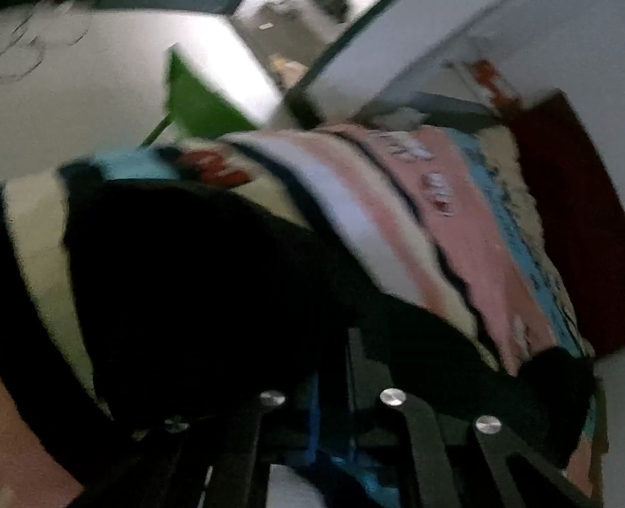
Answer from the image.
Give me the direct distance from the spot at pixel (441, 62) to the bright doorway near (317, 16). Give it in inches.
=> 55.2
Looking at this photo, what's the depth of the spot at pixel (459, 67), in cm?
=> 97.6
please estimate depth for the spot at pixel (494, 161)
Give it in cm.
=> 105.1
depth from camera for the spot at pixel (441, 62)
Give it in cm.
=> 97.2
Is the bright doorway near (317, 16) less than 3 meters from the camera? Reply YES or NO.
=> YES
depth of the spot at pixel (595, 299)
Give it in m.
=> 1.132
